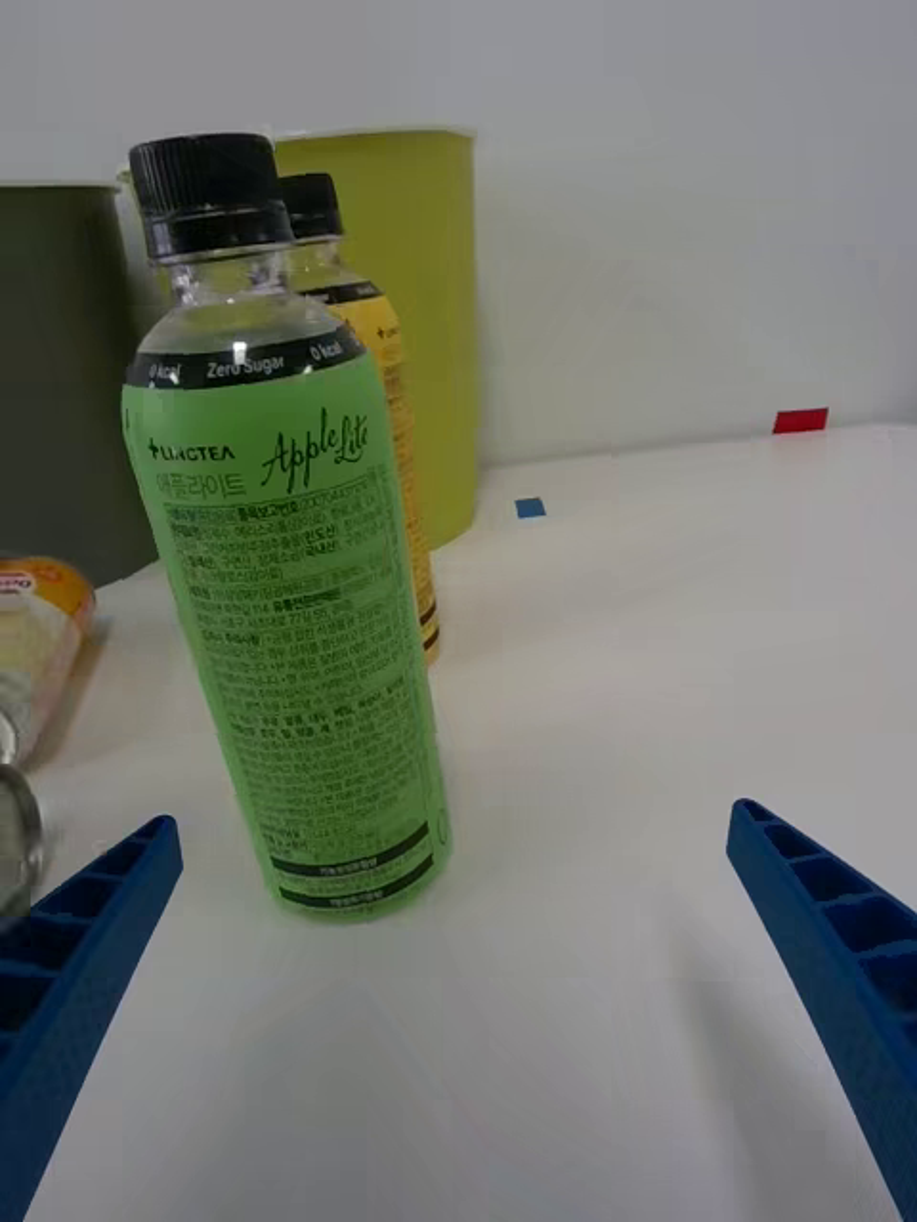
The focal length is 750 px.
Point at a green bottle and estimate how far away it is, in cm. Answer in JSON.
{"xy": [287, 556], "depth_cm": 16.8}
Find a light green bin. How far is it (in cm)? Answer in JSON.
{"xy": [430, 287], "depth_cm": 41.0}
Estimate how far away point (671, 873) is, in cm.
23.3
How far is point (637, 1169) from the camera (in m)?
0.16
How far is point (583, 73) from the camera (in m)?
0.48
